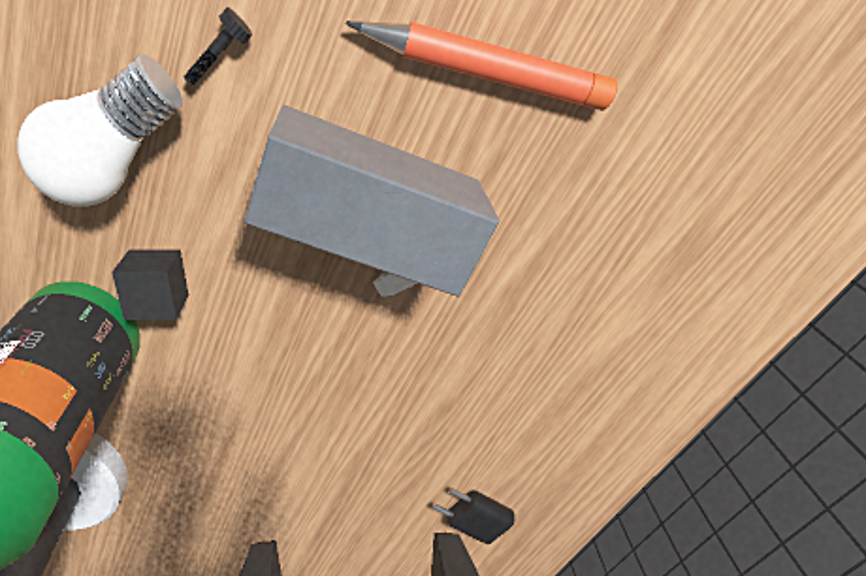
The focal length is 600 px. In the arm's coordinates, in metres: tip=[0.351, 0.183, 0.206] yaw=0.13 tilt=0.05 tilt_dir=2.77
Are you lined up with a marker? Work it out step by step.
Marker: pixel (494, 63)
Spot straight below the gripper: (357, 238)
Error right in the picture ≈ 0.060 m
Error up in the picture ≈ 0.061 m
Picture right, in the arm's axes = (cos(yaw), sin(yaw)) = (cos(0.13), sin(0.13)) = (0.992, 0.130)
Picture up, in the arm's axes = (-sin(yaw), cos(yaw)) = (-0.130, 0.992)
Move = error right × picture right + error up × picture up = 0.060 × (0.992, 0.130) + 0.061 × (-0.130, 0.992) = (0.052, 0.068) m
Target = tip + move = (0.351, 0.183) + (0.052, 0.068) = (0.403, 0.251) m
Length of the move = √(0.052² + 0.068²) = 0.086 m
Lined up (within 0.02 m)? 0.086 ≥ 0.02, so no
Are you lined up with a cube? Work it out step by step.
Cube: pixel (151, 285)
Spot straight below the gripper: (357, 238)
Error right in the picture ≈ -0.105 m
Error up in the picture ≈ -0.035 m
Picture right, in the arm's axes = (cos(yaw), sin(yaw)) = (cos(0.13), sin(0.13)) = (0.992, 0.130)
Picture up, in the arm's axes = (-sin(yaw), cos(yaw)) = (-0.130, 0.992)
Move = error right × picture right + error up × picture up = -0.105 × (0.992, 0.130) + (-0.035) × (-0.130, 0.992) = (-0.100, -0.048) m
Target = tip + move = (0.351, 0.183) + (-0.100, -0.048) = (0.251, 0.135) m
Length of the move = √((-0.100)² + (-0.048)²) = 0.111 m
Lined up (within 0.02 m)? 0.111 ≥ 0.02, so no
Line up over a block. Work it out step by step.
Block: pixel (369, 202)
Spot straight below the gripper: (357, 238)
Error right in the picture ≈ 0.005 m
Error up in the picture ≈ 0.016 m
Picture right, in the arm's axes = (cos(yaw), sin(yaw)) = (cos(0.13), sin(0.13)) = (0.992, 0.130)
Picture up, in the arm's axes = (-sin(yaw), cos(yaw)) = (-0.130, 0.992)
Move = error right × picture right + error up × picture up = 0.005 × (0.992, 0.130) + 0.016 × (-0.130, 0.992) = (0.003, 0.017) m
Target = tip + move = (0.351, 0.183) + (0.003, 0.017) = (0.354, 0.200) m
Length of the move = √(0.003² + 0.017²) = 0.017 m
Lined up to begin with (within 0.02 m)? 0.017 < 0.02, so yes
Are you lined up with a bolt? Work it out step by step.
Bolt: pixel (219, 44)
Spot straight below the gripper: (357, 238)
Error right in the picture ≈ -0.057 m
Error up in the picture ≈ 0.071 m
Picture right, in the arm's axes = (cos(yaw), sin(yaw)) = (cos(0.13), sin(0.13)) = (0.992, 0.130)
Picture up, in the arm's axes = (-sin(yaw), cos(yaw)) = (-0.130, 0.992)
Move = error right × picture right + error up × picture up = -0.057 × (0.992, 0.130) + 0.071 × (-0.130, 0.992) = (-0.066, 0.063) m
Target = tip + move = (0.351, 0.183) + (-0.066, 0.063) = (0.285, 0.246) m
Length of the move = √((-0.066)² + 0.063²) = 0.091 m
Lined up (within 0.02 m)? 0.091 ≥ 0.02, so no
